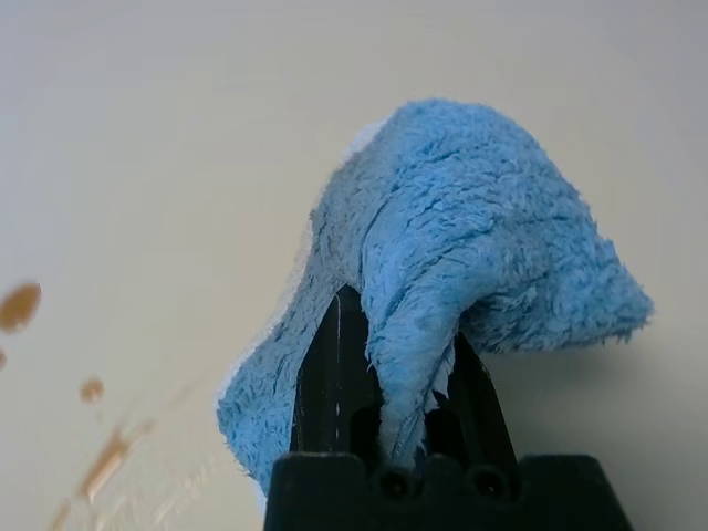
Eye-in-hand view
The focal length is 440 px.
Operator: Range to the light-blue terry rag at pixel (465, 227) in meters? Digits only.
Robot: 0.091
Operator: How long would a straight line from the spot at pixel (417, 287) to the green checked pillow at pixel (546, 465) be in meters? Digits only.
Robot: no green checked pillow visible
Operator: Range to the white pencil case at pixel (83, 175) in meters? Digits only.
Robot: white pencil case not found
